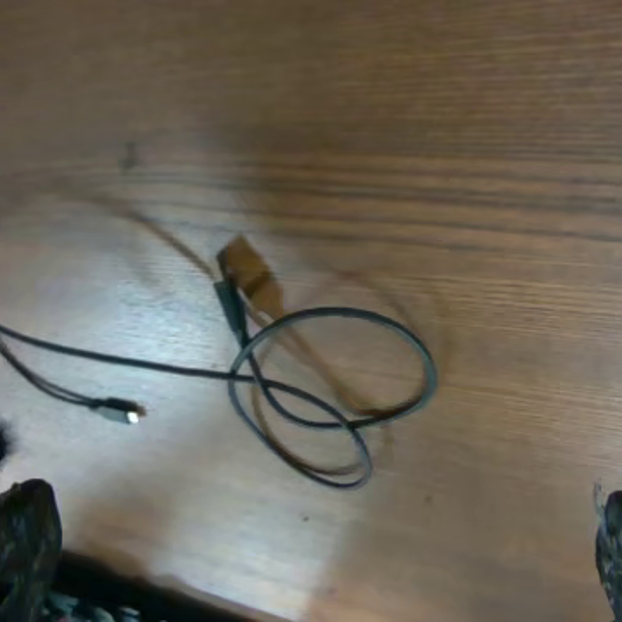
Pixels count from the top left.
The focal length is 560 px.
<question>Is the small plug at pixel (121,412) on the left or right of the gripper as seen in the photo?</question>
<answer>left</answer>
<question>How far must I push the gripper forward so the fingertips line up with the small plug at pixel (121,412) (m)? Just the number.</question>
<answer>0.236</answer>
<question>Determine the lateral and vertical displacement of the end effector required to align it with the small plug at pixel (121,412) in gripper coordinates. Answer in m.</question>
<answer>left by 0.142; down by 0.143</answer>
